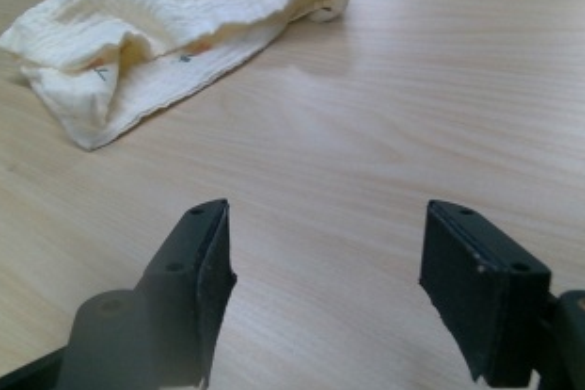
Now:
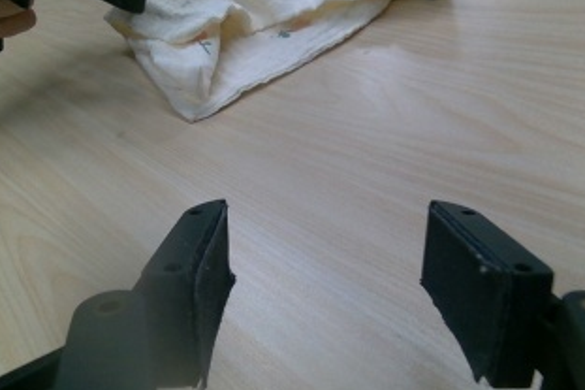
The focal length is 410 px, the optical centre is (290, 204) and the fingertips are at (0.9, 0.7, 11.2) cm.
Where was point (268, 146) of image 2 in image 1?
[166, 170]
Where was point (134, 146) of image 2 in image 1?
[26, 179]
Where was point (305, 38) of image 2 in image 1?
[205, 62]
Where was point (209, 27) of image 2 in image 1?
[105, 53]
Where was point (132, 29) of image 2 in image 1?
[26, 57]
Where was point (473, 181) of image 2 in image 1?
[360, 192]
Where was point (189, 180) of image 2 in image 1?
[84, 211]
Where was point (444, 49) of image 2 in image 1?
[338, 69]
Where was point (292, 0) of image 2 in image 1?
[190, 26]
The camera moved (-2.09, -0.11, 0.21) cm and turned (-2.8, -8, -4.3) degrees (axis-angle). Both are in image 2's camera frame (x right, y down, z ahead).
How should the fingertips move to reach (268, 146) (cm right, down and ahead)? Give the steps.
In image 1: (166, 170)
Lens distortion: small
With the camera's turn undone = (166, 170) rotated by (2.8, 8, 4.3) degrees = (229, 144)
Disparity in x = 229 - 268 = -39 px
Pixels from centre = 229 - 290 = -61 px
Depth = (focal length * move right - pixels from centre * move ahead) / disparity = (410 * (-2.09) - (-61) * 0.21) / (-39) = (-856.9 - (-12.81)) / (-39) = -844.09 / (-39) = 21.6 cm
Right of the camera = (x - centre x) * depth / focal length = (268 - 290) * 21.6 / 410 = -1.2 cm
Down from the camera = (y - centre y) * depth / focal length = (146 - 204) * 21.6 / 410 = -3.1 cm
From the fingertips = (right, down, depth) - fingertips = (-1.2, -3.1, 21.6) - (0.9, 0.7, 11.2) = (-2.1, -3.8, 10.4) cm
Would the fingertips close on that exact spot? no
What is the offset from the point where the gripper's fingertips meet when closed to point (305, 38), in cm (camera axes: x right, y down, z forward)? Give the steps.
In image 1: (205, 62)
Lens distortion: small
With the camera's turn undone = (205, 62) rotated by (2.8, 8, 4.3) degrees = (274, 38)
Disparity in x = 274 - 305 = -31 px
Pixels from centre = 274 - 290 = -16 px
Depth = (focal length * move right - pixels from centre * move ahead) / disparity = (410 * (-2.09) - (-16) * 0.21) / (-31) = (-856.9 - (-3.36)) / (-31) = -853.54 / (-31) = 27.5 cm
Right of the camera = (x - centre x) * depth / focal length = (305 - 290) * 27.5 / 410 = 1.0 cm
Down from the camera = (y - centre y) * depth / focal length = (38 - 204) * 27.5 / 410 = -11.1 cm
From the fingertips = (right, down, depth) - fingertips = (1.0, -11.1, 27.5) - (0.9, 0.7, 11.2) = (0.1, -11.8, 16.3) cm
Would the fingertips close on that exact spot? no
